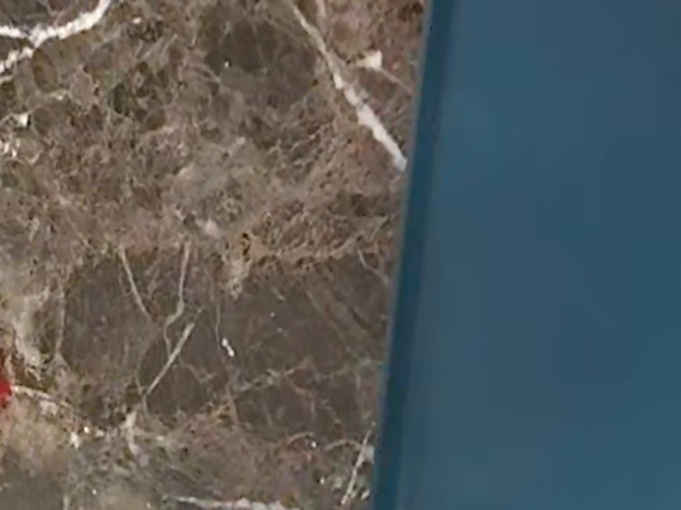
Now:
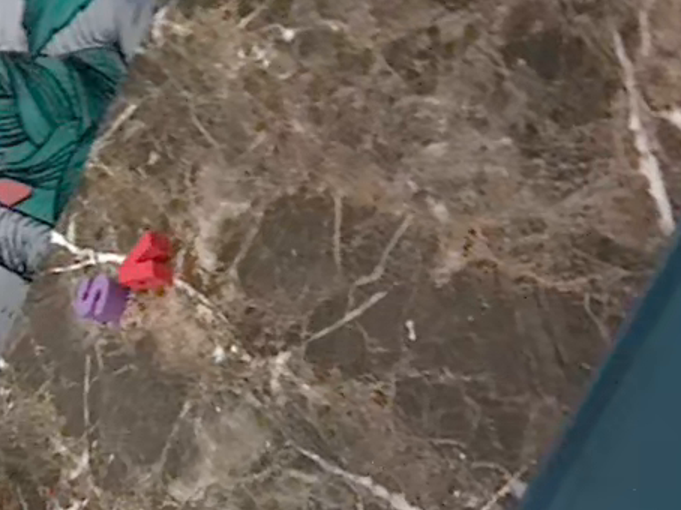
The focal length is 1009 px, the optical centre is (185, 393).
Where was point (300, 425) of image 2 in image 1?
[169, 475]
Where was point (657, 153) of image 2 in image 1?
[368, 101]
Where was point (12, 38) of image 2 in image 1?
out of view
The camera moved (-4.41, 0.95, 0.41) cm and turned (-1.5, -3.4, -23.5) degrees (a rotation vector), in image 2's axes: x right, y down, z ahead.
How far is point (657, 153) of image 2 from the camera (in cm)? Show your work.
Match in image 1: (368, 101)
Lens distortion: small, but non-square pixels can throw off triangulation
Depth ≈ 36.9 cm
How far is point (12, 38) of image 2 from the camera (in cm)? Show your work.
Match in image 1: out of view, so can't triangulate
Depth ≈ 63.7 cm
